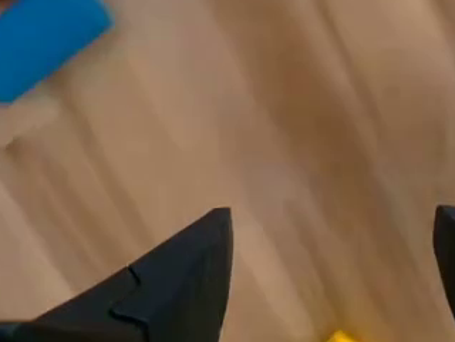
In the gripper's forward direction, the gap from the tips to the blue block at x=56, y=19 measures 3.9 in.
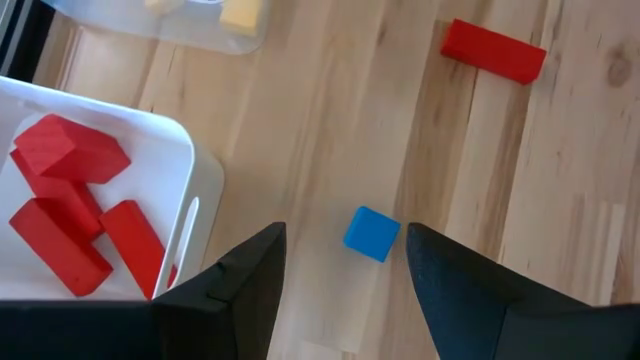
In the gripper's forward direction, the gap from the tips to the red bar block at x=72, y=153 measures 4.0 in.
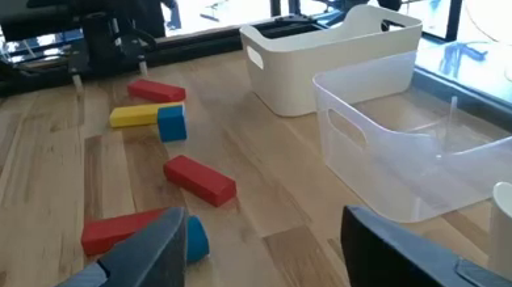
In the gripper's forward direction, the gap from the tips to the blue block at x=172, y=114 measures 14.2 in.
